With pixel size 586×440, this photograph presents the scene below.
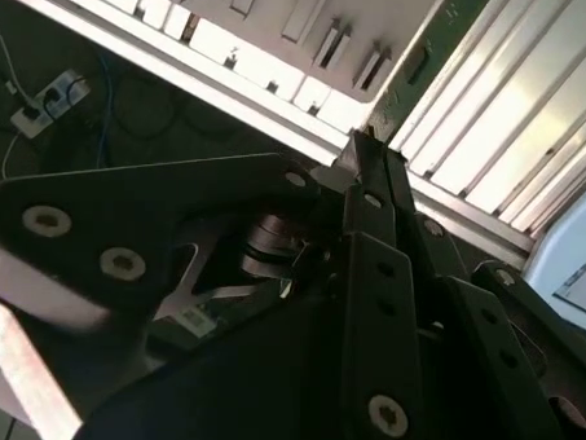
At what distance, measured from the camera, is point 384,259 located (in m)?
0.10

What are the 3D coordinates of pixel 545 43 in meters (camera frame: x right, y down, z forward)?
(0.198, -0.139, 0.380)

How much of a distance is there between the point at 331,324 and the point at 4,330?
4.8 cm

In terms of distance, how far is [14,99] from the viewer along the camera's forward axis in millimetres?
1395

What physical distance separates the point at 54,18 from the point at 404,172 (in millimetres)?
380

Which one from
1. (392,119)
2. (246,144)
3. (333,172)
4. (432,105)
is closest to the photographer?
(333,172)

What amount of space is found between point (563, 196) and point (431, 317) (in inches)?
16.38

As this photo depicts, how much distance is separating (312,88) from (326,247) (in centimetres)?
33.1

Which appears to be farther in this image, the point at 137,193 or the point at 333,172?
the point at 333,172

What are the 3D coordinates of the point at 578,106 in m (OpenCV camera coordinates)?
(0.239, -0.095, 0.405)

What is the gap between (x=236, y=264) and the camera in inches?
4.42

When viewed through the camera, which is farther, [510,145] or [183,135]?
[183,135]

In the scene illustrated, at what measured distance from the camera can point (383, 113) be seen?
0.560ft

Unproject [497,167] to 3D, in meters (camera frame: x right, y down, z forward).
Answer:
(0.184, -0.047, 0.446)

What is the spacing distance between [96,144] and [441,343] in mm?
1472

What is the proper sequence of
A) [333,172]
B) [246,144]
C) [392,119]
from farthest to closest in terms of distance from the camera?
[246,144], [392,119], [333,172]

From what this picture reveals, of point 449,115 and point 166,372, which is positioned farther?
point 449,115

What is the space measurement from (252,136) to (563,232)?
1028 millimetres

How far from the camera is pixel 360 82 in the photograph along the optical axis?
1.270 feet

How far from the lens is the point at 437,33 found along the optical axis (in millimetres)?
162

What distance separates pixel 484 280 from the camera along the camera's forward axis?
0.397 feet

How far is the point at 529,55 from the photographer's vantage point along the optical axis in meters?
0.39

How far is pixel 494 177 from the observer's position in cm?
45.2
